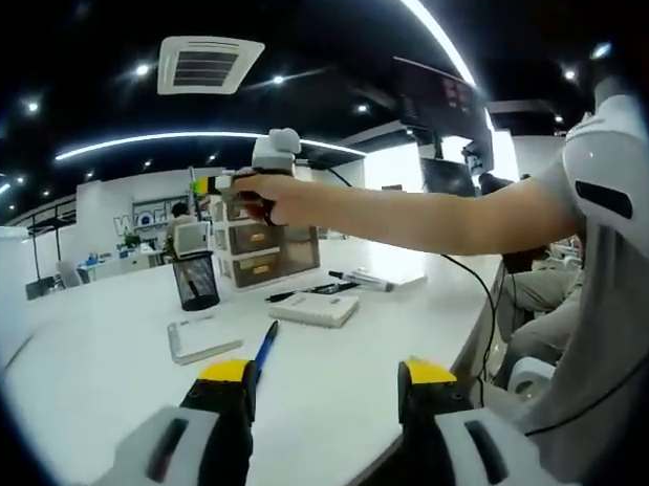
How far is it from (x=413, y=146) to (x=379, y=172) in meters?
1.14

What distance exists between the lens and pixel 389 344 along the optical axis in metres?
0.21

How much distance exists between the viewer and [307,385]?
0.523 feet

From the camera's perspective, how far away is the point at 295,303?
32.4 cm

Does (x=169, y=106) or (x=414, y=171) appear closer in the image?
(x=169, y=106)

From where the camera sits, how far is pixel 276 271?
1.595 feet

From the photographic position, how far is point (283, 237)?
49.8cm

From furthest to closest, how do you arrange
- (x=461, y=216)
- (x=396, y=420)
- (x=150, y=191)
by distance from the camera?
(x=150, y=191) → (x=461, y=216) → (x=396, y=420)

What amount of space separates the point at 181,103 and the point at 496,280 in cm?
369.3

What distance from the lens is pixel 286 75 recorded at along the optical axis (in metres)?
2.33

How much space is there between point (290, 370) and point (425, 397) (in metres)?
0.15

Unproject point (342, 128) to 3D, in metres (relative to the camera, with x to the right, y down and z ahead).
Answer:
(0.368, -2.440, 4.237)

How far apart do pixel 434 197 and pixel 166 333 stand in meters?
0.44

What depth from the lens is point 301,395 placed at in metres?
0.15

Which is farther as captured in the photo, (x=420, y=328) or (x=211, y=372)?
(x=420, y=328)

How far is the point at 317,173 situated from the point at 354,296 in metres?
6.11

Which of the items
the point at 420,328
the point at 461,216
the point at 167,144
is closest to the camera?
the point at 420,328

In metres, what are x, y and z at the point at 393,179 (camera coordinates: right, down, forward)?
(1.668, -1.553, 5.038)

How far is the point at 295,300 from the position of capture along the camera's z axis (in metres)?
0.34

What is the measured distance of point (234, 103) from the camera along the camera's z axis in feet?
8.86

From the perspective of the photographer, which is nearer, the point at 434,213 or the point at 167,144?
the point at 434,213

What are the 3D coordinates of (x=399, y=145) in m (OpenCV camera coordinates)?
(1.800, -2.383, 4.746)

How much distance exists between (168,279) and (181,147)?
14.957ft
